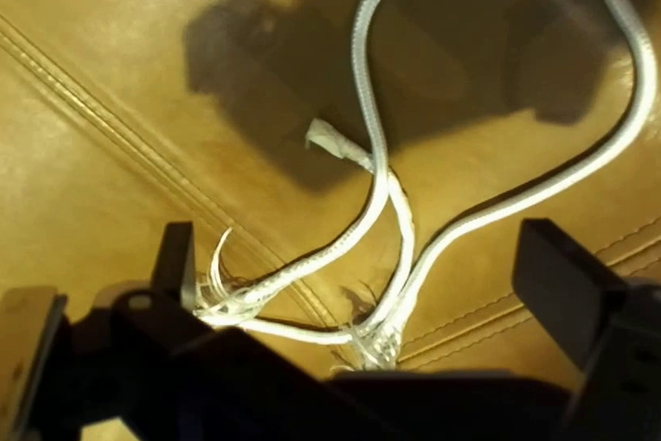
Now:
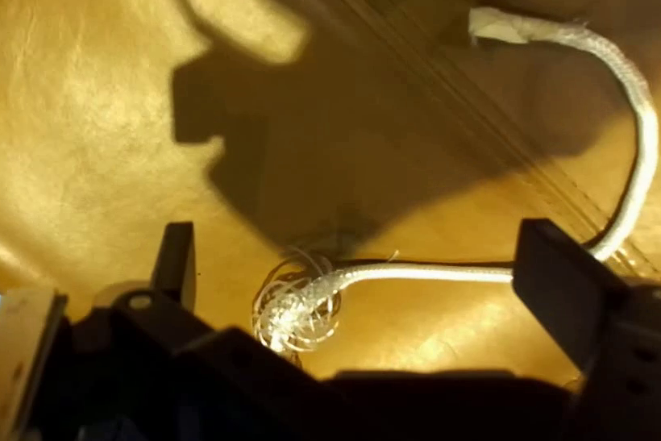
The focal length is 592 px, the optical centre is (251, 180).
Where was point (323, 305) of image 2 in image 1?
hidden
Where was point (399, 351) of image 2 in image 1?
hidden
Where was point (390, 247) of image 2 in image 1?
hidden
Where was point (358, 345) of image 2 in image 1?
hidden
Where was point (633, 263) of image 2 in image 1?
[323, 323]
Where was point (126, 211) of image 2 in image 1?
out of view
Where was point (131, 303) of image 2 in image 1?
on the gripper
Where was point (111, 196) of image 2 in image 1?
out of view
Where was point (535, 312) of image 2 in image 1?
on the gripper
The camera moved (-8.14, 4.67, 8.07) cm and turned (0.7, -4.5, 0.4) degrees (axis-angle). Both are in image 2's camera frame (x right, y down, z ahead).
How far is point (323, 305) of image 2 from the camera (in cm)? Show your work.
In image 1: hidden, so can't triangulate
Depth by eye ≈ 26.2 cm
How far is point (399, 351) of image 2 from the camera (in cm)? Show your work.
In image 1: hidden, so can't triangulate
Depth by eye ≈ 26.0 cm
